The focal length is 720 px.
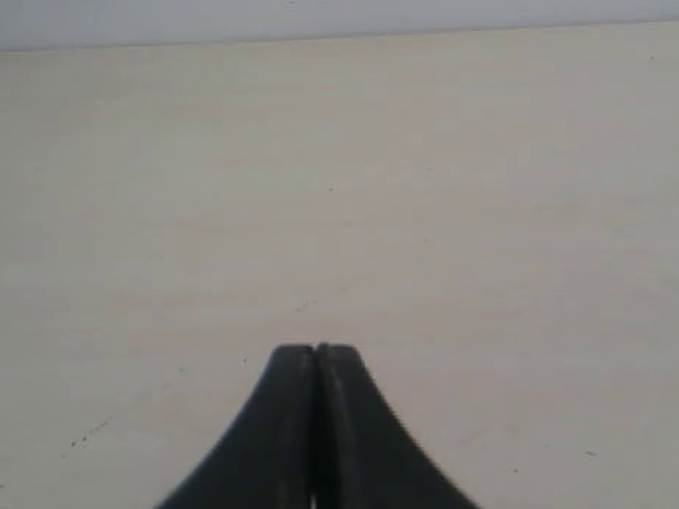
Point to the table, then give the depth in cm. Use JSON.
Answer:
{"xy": [511, 208], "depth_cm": 44.6}

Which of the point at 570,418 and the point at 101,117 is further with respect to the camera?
the point at 101,117

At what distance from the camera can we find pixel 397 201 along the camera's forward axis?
1.491ft

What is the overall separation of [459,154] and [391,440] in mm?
425

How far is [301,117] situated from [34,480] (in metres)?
0.323

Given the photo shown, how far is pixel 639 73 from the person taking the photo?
581 mm

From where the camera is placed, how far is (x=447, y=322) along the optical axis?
1.221 feet

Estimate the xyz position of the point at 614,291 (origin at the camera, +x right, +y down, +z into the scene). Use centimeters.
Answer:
(14.3, 1.9, 38.7)

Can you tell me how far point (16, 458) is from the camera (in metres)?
0.318

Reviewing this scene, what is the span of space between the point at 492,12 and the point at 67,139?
38.3 cm

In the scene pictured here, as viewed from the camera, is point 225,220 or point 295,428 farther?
point 225,220

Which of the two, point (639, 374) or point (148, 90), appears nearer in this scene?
point (639, 374)

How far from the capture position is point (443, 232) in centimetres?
43.0

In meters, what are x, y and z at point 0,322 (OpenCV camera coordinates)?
(-0.178, 0.035, 0.382)

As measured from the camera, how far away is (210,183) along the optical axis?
477 millimetres

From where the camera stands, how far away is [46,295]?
39.6cm

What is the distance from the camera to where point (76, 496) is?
0.303 meters

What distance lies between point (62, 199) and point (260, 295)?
0.167m
